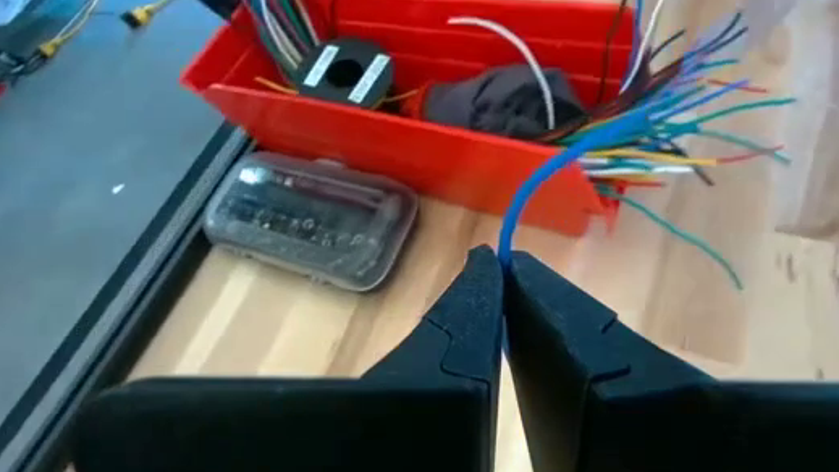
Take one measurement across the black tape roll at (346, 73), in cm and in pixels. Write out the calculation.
Real size ≈ 6.3 cm
Edge pixels: (302, 61), (391, 79)
Size in pixels = √((391 − 302)² + (79 − 61)²) = 91 px
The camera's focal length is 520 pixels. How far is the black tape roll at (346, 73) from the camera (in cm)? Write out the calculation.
Depth = focal length × real size ÷ size in pixels = 520 × 6.3 ÷ 91 = 36.0 cm
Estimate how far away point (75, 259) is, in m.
1.596
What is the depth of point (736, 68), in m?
0.351
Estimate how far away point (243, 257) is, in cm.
37.9
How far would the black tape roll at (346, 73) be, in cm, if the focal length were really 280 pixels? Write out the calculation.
Depth = focal length × real size ÷ size in pixels = 280 × 6.3 ÷ 91 = 19.4 cm
